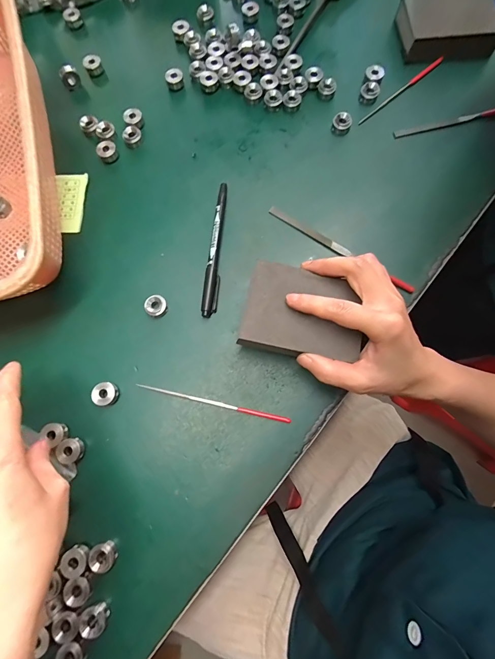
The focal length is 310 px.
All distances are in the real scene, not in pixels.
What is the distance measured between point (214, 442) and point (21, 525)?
13.6cm

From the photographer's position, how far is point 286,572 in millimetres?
429

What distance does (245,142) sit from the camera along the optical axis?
335 mm

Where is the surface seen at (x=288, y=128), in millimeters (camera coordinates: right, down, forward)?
(45, -217, 337)

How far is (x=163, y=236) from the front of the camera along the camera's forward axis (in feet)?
1.028

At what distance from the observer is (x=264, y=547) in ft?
1.534

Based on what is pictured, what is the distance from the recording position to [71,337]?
0.292 metres

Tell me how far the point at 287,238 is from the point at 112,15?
0.391 meters

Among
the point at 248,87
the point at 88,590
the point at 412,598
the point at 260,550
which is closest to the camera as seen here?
the point at 412,598

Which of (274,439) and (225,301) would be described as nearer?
(274,439)

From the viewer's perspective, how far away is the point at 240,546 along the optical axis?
18.99 inches

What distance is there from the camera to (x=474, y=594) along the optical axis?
0.597 ft

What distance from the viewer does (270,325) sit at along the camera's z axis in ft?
0.796

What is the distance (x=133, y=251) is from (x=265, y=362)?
6.73 inches

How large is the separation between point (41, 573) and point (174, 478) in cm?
10.7

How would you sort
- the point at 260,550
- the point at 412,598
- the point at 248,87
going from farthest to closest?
the point at 260,550 > the point at 248,87 > the point at 412,598

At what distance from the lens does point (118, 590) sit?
24.2cm

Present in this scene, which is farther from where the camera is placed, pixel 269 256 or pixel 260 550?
pixel 260 550

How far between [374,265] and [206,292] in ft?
0.473

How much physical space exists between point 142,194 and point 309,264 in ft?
0.652

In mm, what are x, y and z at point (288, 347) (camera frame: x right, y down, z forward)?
(31, 13, 241)

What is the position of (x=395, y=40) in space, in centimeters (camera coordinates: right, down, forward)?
(17.1, -33.5, 36.2)

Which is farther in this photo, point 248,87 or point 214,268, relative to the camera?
point 248,87
